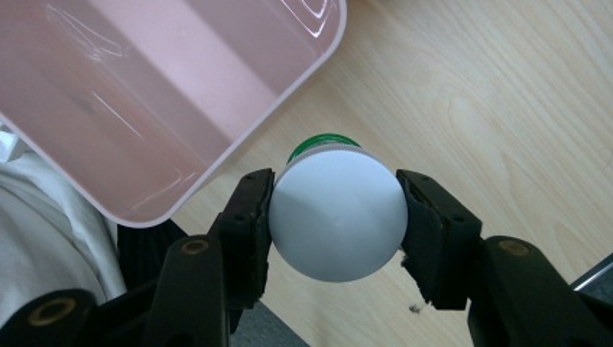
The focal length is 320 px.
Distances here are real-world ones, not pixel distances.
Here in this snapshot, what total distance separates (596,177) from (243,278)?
0.338 metres

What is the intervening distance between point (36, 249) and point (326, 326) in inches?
10.94

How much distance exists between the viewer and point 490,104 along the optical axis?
0.267 metres

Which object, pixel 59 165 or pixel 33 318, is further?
pixel 59 165

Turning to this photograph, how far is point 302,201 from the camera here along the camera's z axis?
86 mm

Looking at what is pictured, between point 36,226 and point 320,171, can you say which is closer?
point 320,171

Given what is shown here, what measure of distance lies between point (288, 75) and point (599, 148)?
0.905 ft

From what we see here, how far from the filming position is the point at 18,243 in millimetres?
276

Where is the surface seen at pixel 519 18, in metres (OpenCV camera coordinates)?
(0.174, -0.126, 0.254)

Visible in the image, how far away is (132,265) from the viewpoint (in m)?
0.346

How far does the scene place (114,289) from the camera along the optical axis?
1.064 feet

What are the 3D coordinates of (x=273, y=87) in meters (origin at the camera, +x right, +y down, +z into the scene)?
(-0.027, -0.072, 0.265)

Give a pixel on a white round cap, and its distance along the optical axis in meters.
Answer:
(336, 213), 0.086 meters

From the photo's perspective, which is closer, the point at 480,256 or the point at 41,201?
the point at 480,256

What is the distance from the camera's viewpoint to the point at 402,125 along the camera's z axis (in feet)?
0.889

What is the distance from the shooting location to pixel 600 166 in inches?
10.77

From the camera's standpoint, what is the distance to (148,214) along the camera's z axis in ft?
0.555

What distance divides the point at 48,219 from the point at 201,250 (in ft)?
1.107
